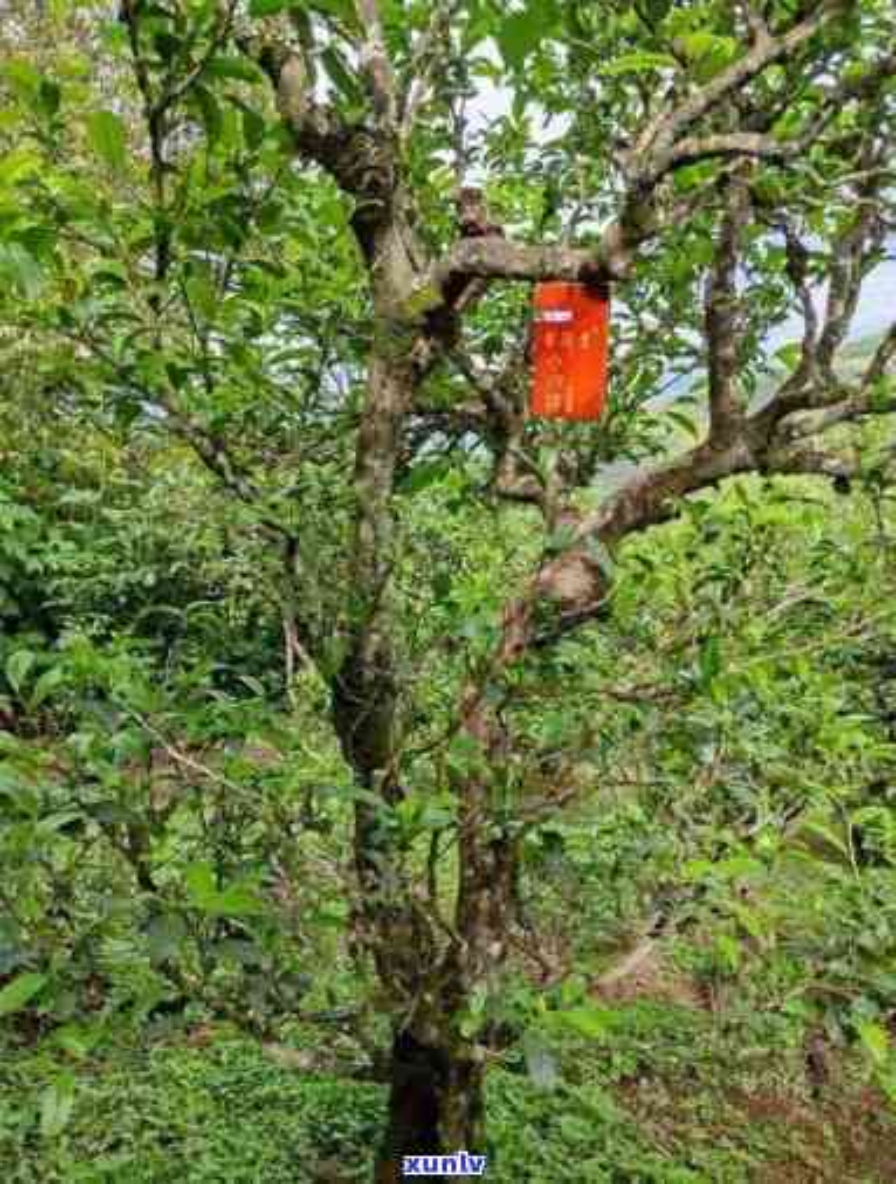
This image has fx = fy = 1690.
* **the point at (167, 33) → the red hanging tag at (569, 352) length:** 0.60 m
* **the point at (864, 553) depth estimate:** 2.02 m
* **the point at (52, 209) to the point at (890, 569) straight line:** 1.07 m
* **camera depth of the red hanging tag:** 2.09 m
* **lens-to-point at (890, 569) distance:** 2.01 m
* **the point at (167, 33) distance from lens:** 1.86 m
